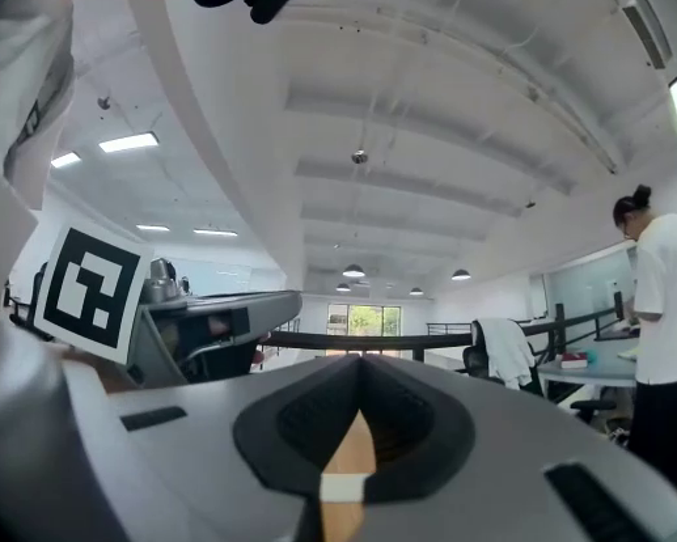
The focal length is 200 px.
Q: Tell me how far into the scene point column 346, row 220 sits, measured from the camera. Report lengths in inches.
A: About 181.2 in.
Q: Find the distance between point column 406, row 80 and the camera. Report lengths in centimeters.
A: Approximately 151.8 cm.
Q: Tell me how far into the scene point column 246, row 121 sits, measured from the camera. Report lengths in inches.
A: It's 53.8 in away.
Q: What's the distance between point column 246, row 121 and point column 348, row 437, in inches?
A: Close to 83.6 in.
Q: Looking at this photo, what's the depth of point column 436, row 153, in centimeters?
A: Roughly 254.4 cm.
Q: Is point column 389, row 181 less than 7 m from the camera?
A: yes
